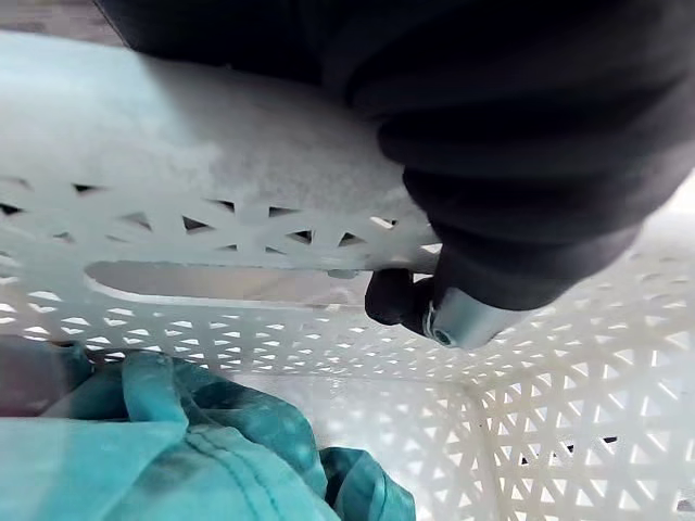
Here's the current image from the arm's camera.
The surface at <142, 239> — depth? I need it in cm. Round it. around 7 cm
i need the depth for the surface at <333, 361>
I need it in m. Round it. around 0.20 m
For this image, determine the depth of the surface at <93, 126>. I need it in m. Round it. around 0.05 m
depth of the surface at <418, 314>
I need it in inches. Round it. around 4 in
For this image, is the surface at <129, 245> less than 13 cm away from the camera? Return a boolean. true
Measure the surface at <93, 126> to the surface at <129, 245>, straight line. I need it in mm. around 31 mm
